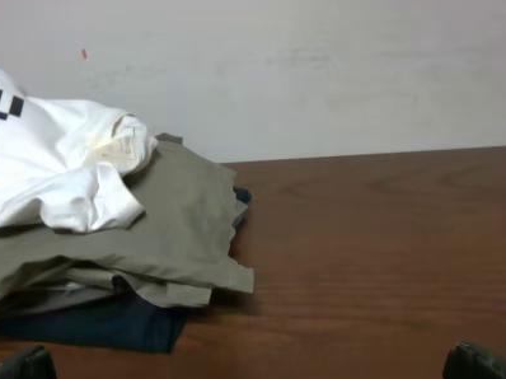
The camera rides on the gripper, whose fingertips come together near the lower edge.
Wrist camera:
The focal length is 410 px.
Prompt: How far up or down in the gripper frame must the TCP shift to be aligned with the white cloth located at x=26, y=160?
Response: 3.8 cm down.

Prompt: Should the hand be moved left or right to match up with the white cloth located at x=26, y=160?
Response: Left.

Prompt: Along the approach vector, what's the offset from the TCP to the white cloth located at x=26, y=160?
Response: 26.6 cm.

